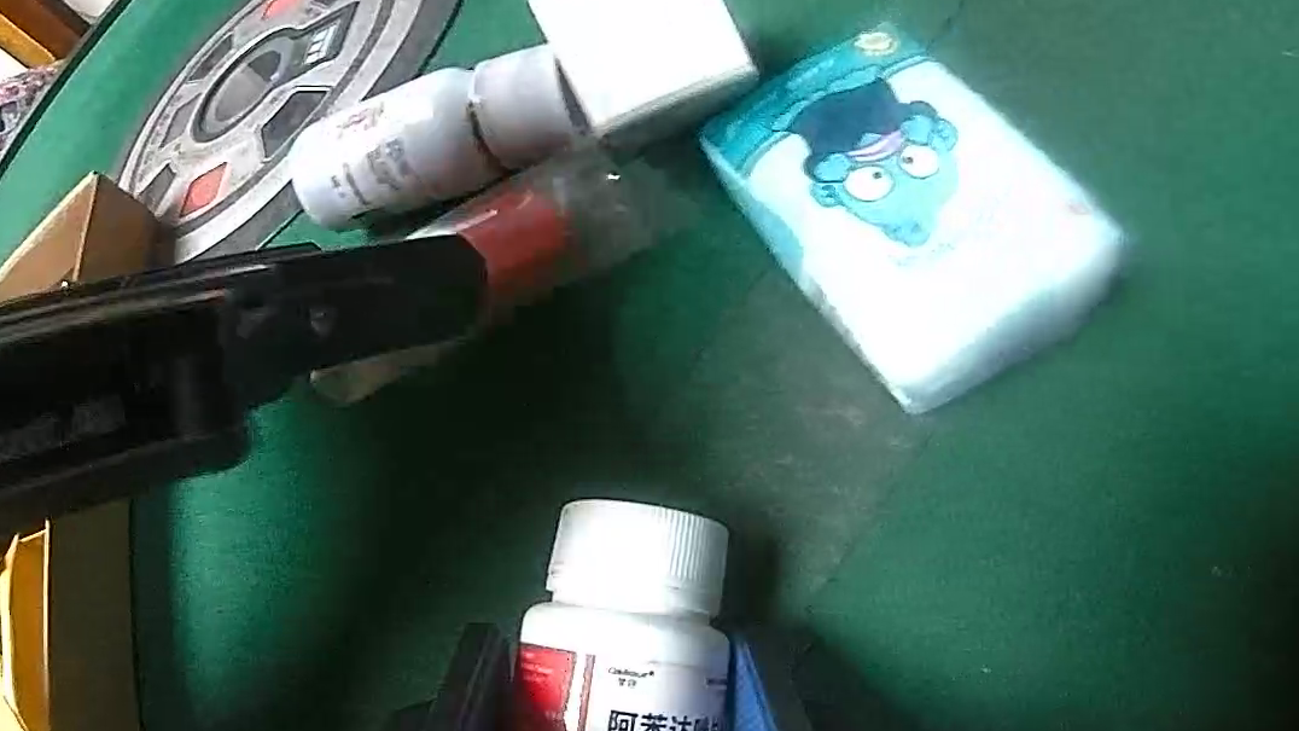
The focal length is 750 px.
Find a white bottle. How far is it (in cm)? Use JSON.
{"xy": [612, 727], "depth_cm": 9.6}
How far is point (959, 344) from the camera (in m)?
0.110
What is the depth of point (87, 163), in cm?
33.5
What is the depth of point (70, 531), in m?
0.170
